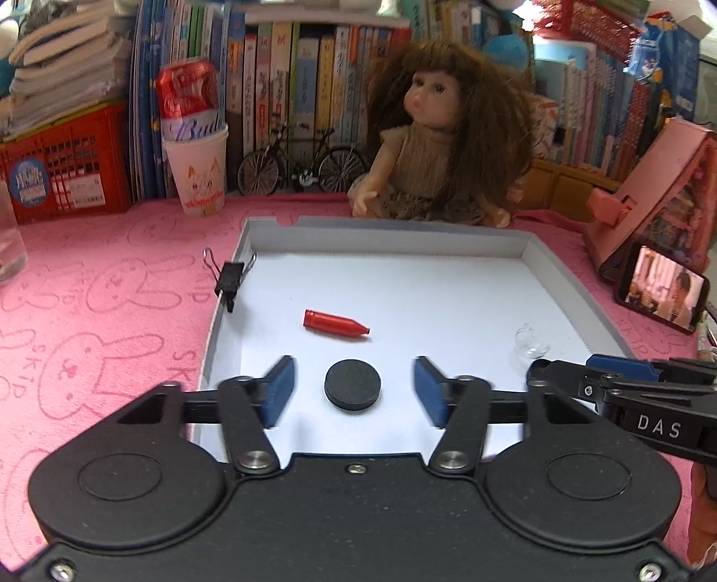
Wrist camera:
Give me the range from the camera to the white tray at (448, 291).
289 mm

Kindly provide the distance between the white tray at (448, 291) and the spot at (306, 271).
126 mm

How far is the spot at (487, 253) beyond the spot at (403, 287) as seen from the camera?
55 mm

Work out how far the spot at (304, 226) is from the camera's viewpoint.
302 mm

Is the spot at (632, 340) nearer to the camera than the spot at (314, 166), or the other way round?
The spot at (632, 340)

